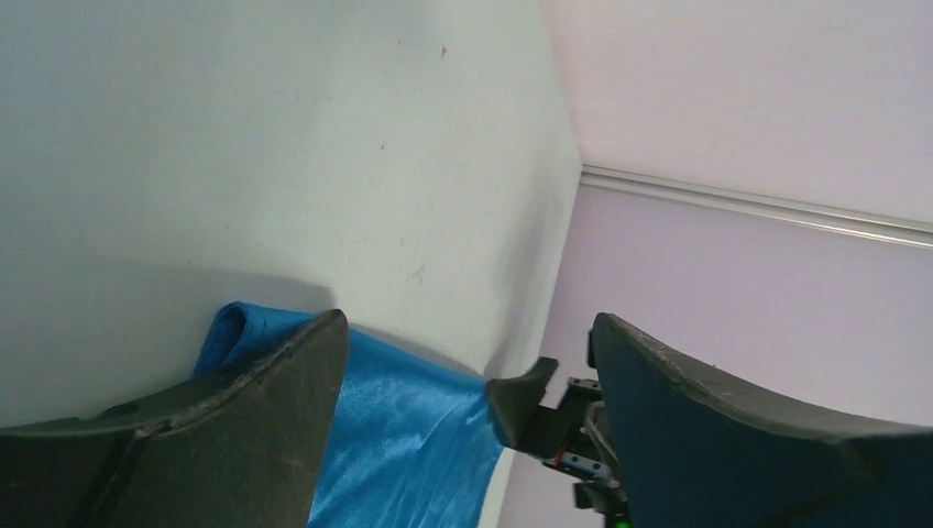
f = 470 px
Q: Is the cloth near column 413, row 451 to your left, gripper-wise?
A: yes
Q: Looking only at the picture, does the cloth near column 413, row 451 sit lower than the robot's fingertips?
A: yes
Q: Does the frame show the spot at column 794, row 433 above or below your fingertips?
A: below
